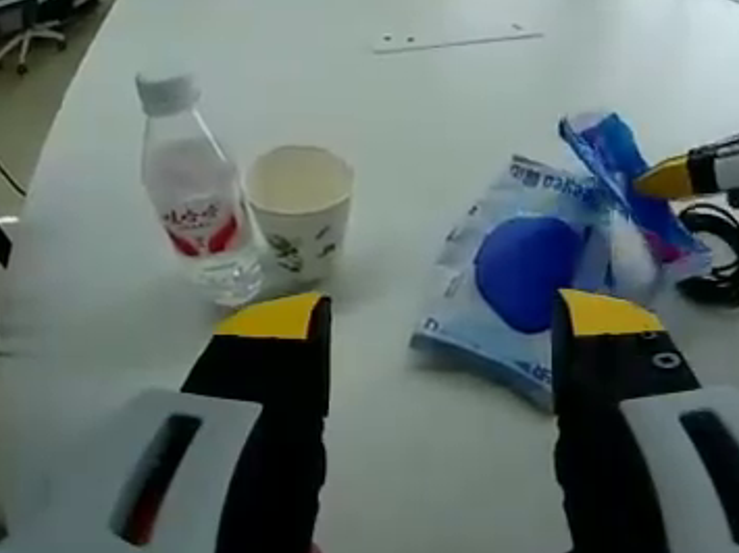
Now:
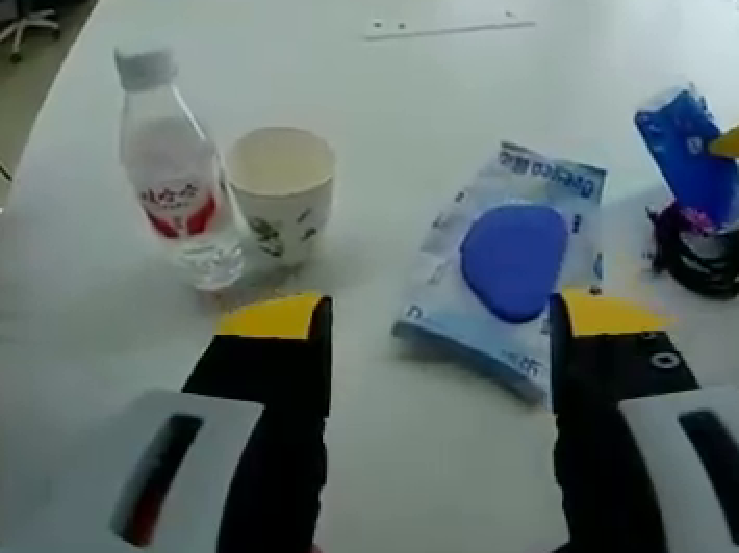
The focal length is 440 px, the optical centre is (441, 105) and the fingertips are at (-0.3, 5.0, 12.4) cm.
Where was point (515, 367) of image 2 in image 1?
[529, 375]
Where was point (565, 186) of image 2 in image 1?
[575, 198]
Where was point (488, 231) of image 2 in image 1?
[500, 243]
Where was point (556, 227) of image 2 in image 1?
[567, 238]
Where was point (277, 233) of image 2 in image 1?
[296, 250]
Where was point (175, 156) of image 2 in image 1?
[197, 178]
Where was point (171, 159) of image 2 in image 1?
[193, 180]
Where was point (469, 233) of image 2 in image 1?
[482, 246]
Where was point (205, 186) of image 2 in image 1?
[226, 206]
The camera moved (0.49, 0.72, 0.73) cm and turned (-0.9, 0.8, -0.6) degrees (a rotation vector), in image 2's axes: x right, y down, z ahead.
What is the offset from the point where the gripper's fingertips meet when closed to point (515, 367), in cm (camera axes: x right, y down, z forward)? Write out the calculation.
In image 1: (529, 375)
Lens distortion: too large to triangulate
Depth: about 22.3 cm
Right of the camera: about 4.4 cm
Down from the camera: about 15.4 cm
From the fingertips = (right, down, depth) - fingertips = (4.4, 15.4, 22.3) - (-0.3, 5.0, 12.4) = (4.7, 10.4, 9.9) cm
Is that point where the fingertips would close? no
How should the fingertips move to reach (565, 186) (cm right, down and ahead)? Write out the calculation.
In image 1: (575, 198)
Lens distortion: small
Corrected for the turn = (575, 198) rotated by (0.9, -0.8, 0.6) degrees = (567, 192)
Disparity in y = 192 - 186 = 6 px, too small to triangulate
Depth: about 36.6 cm
Right of the camera: about 10.7 cm
Down from the camera: about 7.0 cm
From the fingertips = (right, down, depth) - fingertips = (10.7, 7.0, 36.6) - (-0.3, 5.0, 12.4) = (11.0, 2.0, 24.2) cm
Is that point where the fingertips would close? no
